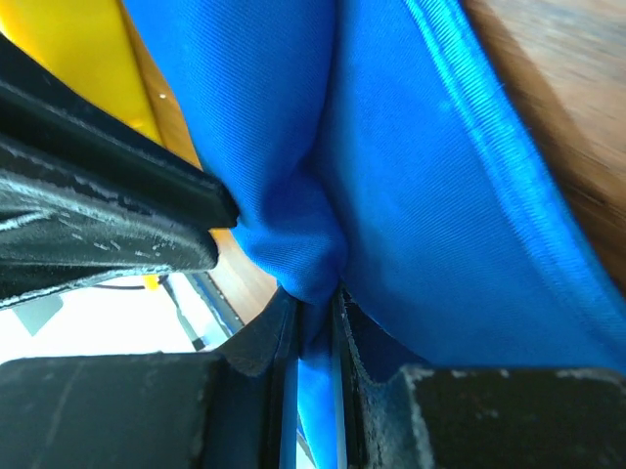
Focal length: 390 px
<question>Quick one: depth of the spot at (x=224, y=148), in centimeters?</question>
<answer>approx. 9.1 centimeters</answer>
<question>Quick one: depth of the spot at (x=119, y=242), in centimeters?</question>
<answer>approx. 8.5 centimeters</answer>
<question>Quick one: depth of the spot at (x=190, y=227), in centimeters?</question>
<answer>approx. 8.6 centimeters</answer>
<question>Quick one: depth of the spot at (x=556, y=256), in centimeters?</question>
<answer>approx. 7.2 centimeters</answer>
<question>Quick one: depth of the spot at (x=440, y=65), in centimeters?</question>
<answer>approx. 7.3 centimeters</answer>
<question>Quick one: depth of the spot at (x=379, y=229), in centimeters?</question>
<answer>approx. 11.3 centimeters</answer>
